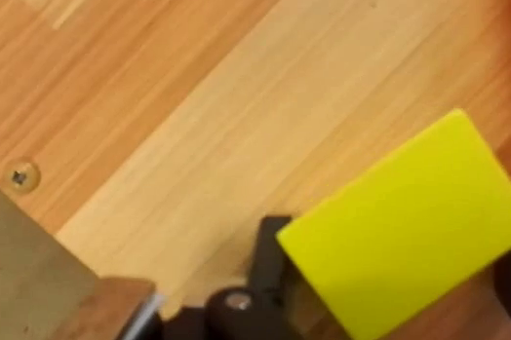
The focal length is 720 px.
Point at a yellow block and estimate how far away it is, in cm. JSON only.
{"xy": [426, 218], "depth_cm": 14.8}
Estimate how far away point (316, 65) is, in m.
0.164
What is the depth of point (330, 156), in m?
0.168
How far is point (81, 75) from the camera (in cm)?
16.2
